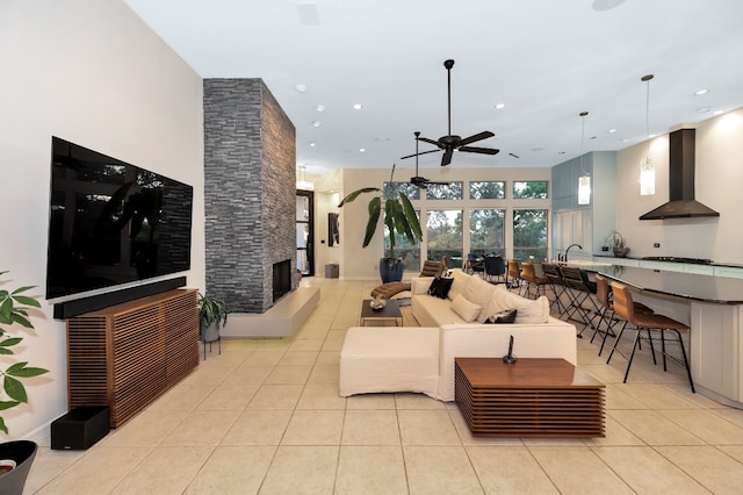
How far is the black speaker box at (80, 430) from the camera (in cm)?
216.8
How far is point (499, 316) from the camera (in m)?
2.898
